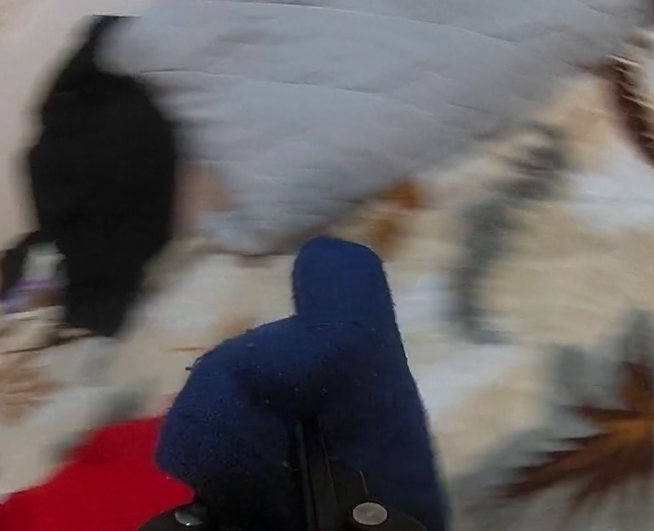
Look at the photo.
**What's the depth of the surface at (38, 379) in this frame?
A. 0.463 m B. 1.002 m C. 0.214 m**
A

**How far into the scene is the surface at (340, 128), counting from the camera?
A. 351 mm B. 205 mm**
A

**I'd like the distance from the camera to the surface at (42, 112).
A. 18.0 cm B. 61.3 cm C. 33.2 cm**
B

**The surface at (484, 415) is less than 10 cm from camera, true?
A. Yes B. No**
B

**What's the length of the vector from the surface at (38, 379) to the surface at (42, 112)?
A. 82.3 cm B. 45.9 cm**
B

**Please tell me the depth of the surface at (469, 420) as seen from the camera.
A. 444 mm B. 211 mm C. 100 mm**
B

